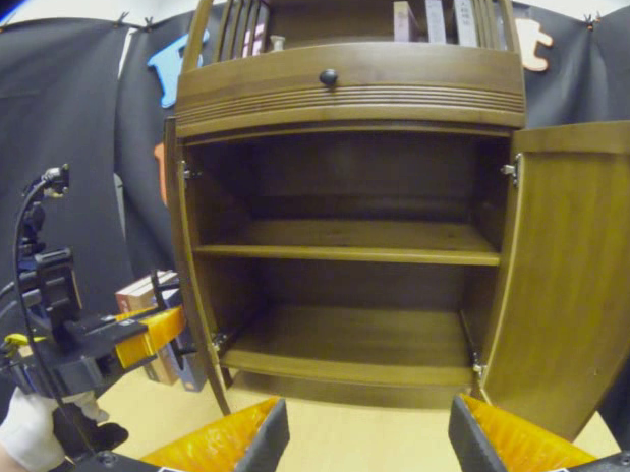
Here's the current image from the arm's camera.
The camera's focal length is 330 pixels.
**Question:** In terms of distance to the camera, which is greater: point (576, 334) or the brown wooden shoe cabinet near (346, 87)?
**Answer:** The brown wooden shoe cabinet near (346, 87).

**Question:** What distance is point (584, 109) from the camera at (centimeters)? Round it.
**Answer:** 75 cm.

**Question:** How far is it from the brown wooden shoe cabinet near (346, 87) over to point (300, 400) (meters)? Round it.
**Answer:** 0.67 m.

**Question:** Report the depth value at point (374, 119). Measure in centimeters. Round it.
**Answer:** 43 cm.

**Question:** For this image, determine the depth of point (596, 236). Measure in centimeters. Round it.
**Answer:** 22 cm.

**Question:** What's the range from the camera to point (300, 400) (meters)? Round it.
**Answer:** 0.61 m.

